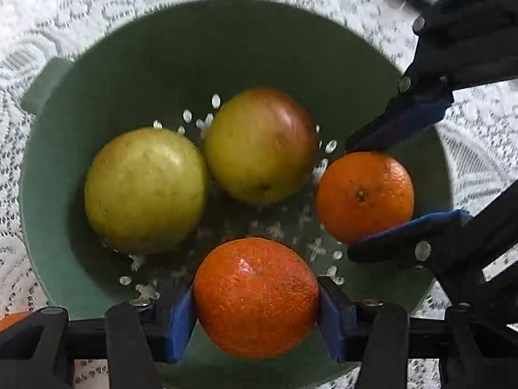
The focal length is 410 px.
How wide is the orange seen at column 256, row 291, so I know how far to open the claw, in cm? Approx. 4.3 cm
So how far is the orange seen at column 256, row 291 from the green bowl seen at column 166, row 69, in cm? Approx. 14.3 cm
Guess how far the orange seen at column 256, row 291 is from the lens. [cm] Approx. 13.2 cm
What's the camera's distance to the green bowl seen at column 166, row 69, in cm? Approx. 21.8 cm
